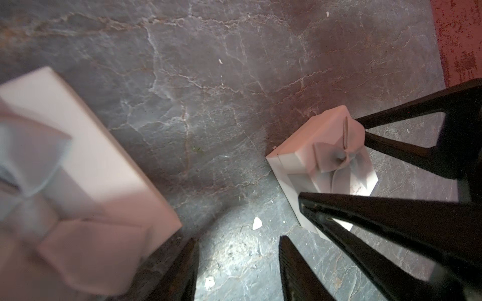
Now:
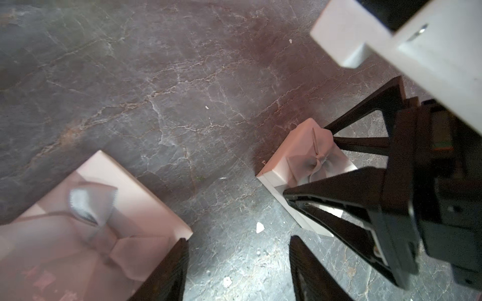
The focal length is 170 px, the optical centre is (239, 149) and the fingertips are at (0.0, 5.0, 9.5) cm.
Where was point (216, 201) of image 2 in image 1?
[212, 183]
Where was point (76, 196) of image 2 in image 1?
out of view
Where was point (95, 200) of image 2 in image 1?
[24, 150]
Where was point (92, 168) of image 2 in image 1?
[29, 93]
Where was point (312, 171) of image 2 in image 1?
[338, 166]
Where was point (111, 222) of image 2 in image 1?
[49, 191]
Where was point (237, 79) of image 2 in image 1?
[263, 37]
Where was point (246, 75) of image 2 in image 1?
[274, 36]
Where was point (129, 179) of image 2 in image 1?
[96, 129]
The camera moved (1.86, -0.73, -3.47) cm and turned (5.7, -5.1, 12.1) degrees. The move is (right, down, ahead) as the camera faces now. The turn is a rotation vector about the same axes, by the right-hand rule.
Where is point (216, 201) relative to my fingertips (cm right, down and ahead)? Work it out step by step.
Same point in image 1: (212, 183)
Lens distortion: small
Without the rotation = (212, 183) rotated by (-5.7, 5.1, -12.1) degrees = (236, 204)
Shift in x = 236 − 216 = 20 px
Pixels from centre = 236 − 239 = -3 px
Depth = (focal length × move right − pixels from centre × move ahead) / shift = (170 × 1.86 − (-3) × (-3.47)) / 20 = (316.2 − 10.41) / 20 = 305.79 / 20 = 15.3 cm
Right of the camera ≈ -2.0 cm
Down from the camera ≈ 4.3 cm
Offset = (right, down, depth) − fingertips = (-2.0, 4.3, 15.3) − (0.0, 5.0, 9.5) = (-2.0, -0.7, 5.8) cm
Would the fingertips close on that exact spot? no
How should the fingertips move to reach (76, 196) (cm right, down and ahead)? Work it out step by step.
Same point in image 1: out of view, so can't triangulate
Depth ≈ 8.7 cm
Right of the camera ≈ -8.3 cm
Down from the camera ≈ 2.2 cm
Offset = (right, down, depth) − fingertips = (-8.3, 2.2, 8.7) − (0.0, 5.0, 9.5) = (-8.3, -2.8, -0.8) cm
Would the fingertips close on that exact spot? no
